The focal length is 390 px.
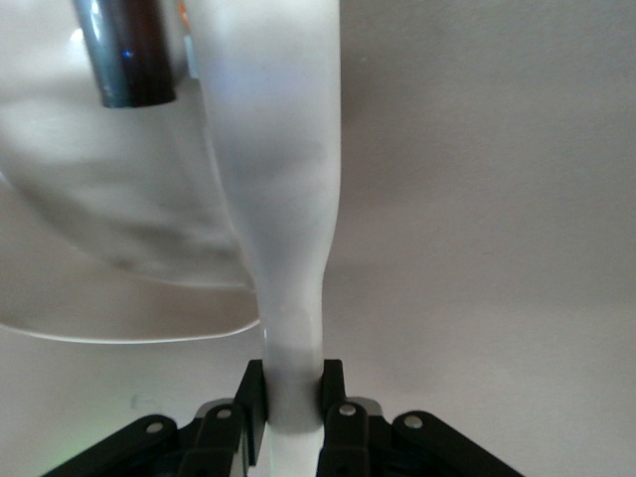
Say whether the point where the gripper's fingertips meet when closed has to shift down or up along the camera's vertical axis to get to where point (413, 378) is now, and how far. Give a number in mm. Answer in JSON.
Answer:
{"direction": "down", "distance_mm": 29}

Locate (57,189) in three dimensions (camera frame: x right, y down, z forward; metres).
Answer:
(-0.146, -0.028, 0.212)

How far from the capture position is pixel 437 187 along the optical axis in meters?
0.184

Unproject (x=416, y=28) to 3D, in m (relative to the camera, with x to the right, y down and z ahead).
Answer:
(0.039, -0.085, 0.153)

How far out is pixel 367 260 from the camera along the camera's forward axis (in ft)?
0.686

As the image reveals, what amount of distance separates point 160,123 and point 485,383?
238 mm

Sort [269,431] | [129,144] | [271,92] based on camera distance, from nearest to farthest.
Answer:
1. [271,92]
2. [269,431]
3. [129,144]

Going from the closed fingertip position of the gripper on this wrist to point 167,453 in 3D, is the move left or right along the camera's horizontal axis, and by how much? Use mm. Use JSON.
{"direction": "left", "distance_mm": 31}

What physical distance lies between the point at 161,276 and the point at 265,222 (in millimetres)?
140

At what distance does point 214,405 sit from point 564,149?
17.5 cm

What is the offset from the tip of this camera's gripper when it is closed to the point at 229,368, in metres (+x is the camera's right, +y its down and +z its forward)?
(-0.053, 0.030, 0.104)

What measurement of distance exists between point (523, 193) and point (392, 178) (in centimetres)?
6.1

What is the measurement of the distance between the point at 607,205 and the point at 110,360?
326 millimetres

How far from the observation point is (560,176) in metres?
0.173

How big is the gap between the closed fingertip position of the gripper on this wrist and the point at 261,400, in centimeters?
2.7

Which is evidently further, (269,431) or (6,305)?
(6,305)

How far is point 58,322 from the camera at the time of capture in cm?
20.3

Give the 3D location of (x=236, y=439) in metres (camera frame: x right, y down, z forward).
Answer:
(-0.023, 0.054, 0.103)

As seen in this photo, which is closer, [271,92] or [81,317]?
[271,92]

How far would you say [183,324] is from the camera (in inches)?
8.50

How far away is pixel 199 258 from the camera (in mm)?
221

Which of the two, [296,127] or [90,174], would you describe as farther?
[90,174]

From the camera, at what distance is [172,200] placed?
204 mm

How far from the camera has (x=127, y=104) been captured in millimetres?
153

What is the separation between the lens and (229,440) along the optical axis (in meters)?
0.101

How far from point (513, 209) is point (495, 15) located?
8.5cm

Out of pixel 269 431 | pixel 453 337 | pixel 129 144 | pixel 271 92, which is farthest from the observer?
pixel 453 337
